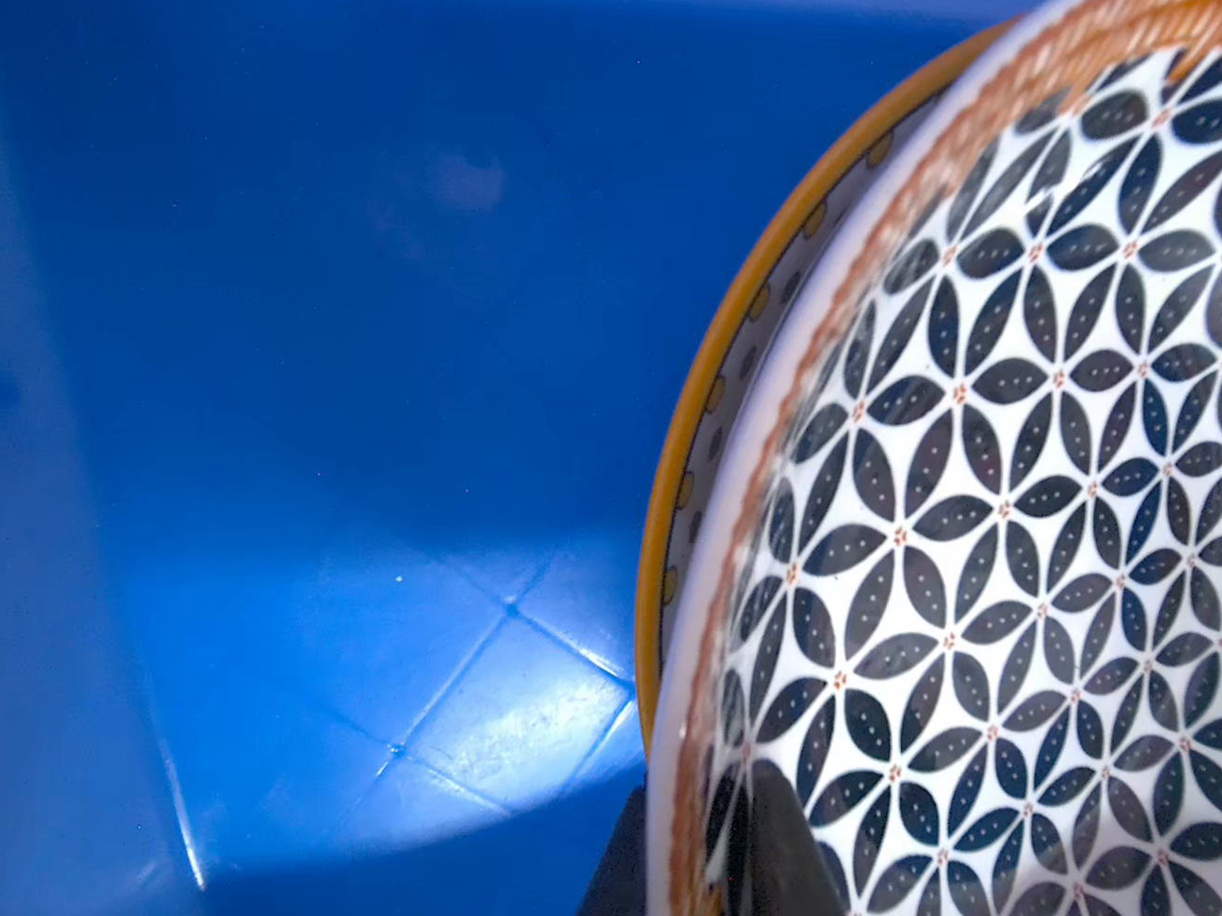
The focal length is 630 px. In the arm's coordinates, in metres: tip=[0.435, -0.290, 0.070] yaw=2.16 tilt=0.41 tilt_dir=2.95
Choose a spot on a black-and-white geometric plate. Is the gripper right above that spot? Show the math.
Black-and-white geometric plate: at (1105, 511)
Going straight down, the gripper lands at: (697, 831)
Gap right in the picture ~ 0.108 m
Gap up in the picture ~ 0.031 m
Picture right, in the arm's axes = (cos(yaw), sin(yaw)) = (cos(2.16), sin(2.16)) = (-0.556, 0.831)
Picture up, in the arm's axes = (-sin(yaw), cos(yaw)) = (-0.831, -0.556)
Move = gap right * picture right + gap up * picture up = 0.108 * (-0.556, 0.831) + 0.031 * (-0.831, -0.556) = (-0.086, 0.073) m
Goal = tip + move = (0.435, -0.290) + (-0.086, 0.073) = (0.349, -0.217) m
Length of the move = sqrt((-0.086)**2 + 0.073**2) = 0.113 m
Lined up (within 0.02 m)? 0.113 >= 0.02, so no
